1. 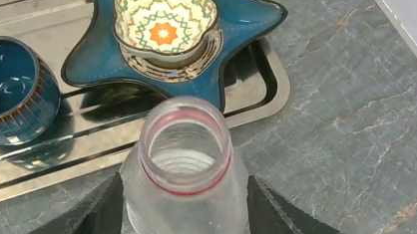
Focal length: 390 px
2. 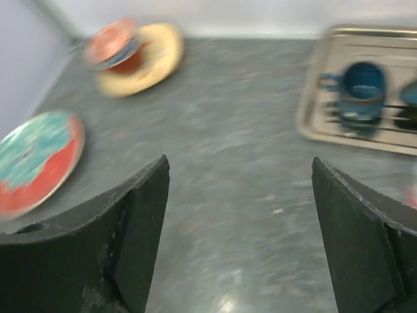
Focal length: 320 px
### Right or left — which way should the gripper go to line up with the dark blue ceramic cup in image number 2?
right

